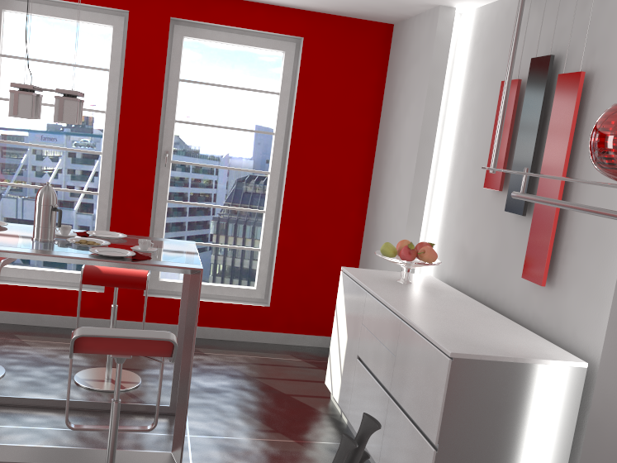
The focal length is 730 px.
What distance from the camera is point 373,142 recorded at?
5.83 m

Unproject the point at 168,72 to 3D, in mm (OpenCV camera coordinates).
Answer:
(-1060, -1205, 5566)

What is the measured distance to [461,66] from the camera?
4900mm

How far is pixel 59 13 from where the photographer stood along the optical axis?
5.33m

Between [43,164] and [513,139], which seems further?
[43,164]

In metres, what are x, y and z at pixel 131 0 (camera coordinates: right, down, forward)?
(-1.28, -1.67, 5.32)

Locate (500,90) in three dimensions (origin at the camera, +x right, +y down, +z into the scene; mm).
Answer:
(1072, -784, 4164)

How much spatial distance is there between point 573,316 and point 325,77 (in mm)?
3012

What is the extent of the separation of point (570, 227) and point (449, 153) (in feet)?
5.21

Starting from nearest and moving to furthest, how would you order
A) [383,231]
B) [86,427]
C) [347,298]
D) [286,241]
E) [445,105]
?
[86,427] < [347,298] < [445,105] < [383,231] < [286,241]

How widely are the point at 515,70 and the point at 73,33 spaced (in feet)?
10.4

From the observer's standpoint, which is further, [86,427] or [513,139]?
[513,139]

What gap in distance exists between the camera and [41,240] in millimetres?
3505

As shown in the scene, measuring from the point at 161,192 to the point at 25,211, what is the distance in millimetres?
1035

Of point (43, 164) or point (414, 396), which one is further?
point (43, 164)

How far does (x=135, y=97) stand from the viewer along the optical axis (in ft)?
17.8

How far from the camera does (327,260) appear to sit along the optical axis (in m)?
5.90

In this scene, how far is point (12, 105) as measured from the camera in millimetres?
3328

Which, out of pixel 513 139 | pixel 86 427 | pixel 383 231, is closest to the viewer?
pixel 86 427

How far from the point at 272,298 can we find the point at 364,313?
1849 mm

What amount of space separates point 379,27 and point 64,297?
3178 millimetres

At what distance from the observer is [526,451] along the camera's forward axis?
308 cm

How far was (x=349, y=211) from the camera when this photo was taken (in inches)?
231
